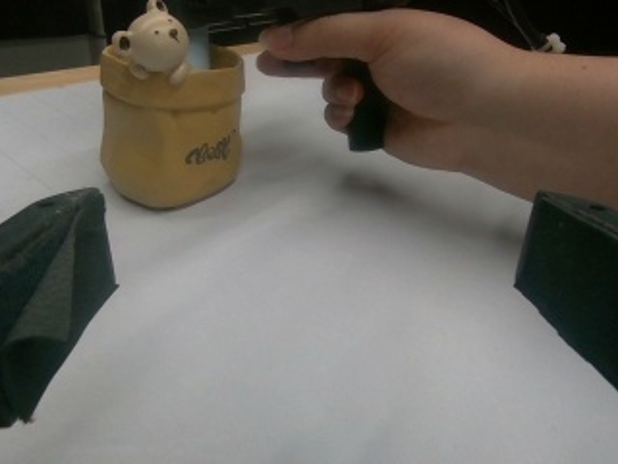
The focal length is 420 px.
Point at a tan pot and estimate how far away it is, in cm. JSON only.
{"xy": [172, 142], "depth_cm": 21.7}
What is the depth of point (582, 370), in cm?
18.6
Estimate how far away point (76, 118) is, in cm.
32.3
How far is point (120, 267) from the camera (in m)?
0.201
